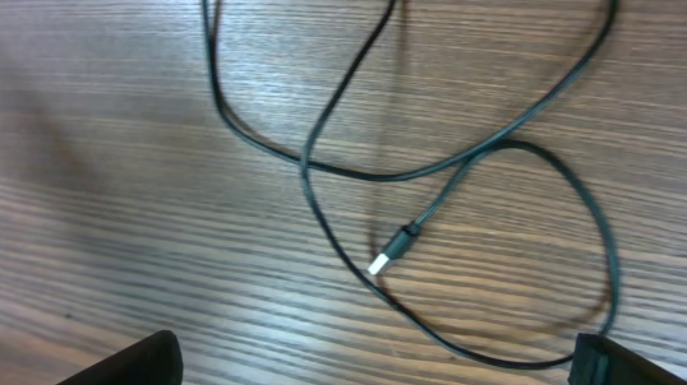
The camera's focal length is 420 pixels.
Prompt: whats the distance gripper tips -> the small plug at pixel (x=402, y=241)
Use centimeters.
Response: 10.0

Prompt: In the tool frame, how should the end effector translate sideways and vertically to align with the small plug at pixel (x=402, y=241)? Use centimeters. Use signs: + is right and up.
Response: (0.9, -2.5)

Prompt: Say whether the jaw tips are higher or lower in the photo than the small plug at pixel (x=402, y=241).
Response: lower

